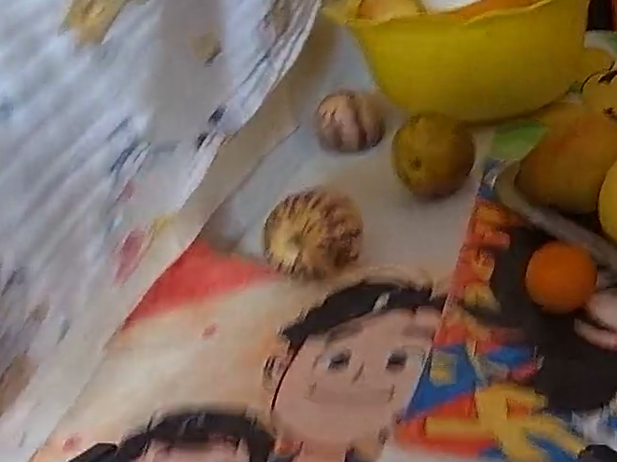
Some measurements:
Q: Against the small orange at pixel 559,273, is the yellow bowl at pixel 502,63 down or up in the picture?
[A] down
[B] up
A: B
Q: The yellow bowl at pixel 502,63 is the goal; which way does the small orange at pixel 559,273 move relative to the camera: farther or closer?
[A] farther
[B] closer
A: A
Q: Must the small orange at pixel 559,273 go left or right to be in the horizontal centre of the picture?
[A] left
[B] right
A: A
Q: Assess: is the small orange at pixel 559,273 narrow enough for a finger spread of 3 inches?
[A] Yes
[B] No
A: A
